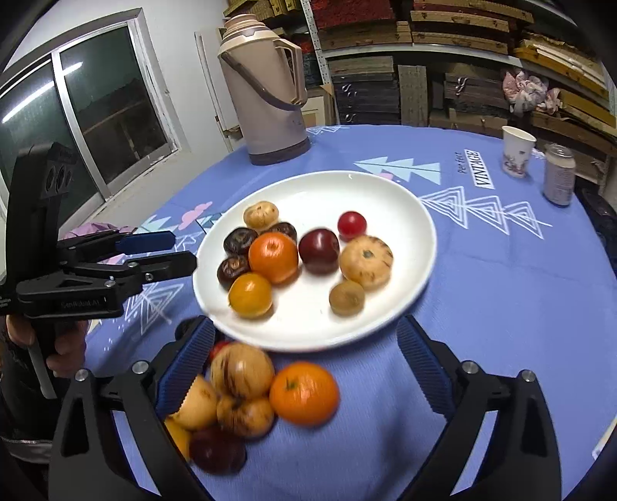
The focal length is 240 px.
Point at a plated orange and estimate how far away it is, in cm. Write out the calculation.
Pixel: (272, 256)
Opposite edges: (273, 232), (273, 285)
Apparent span = 285 − 232 = 53 px
Real span ≈ 5.0 cm
Depth = focal length × real span ÷ apparent span = 240 × 5.0 ÷ 53 = 22.6 cm
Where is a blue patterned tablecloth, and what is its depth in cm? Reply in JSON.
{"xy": [501, 277], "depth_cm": 17.6}
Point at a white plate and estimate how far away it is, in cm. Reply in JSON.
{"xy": [385, 192], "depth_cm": 27.5}
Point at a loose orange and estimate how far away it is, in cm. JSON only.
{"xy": [304, 393], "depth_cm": 12.4}
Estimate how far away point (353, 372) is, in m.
0.161
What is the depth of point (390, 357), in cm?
16.2
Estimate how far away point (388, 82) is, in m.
1.006
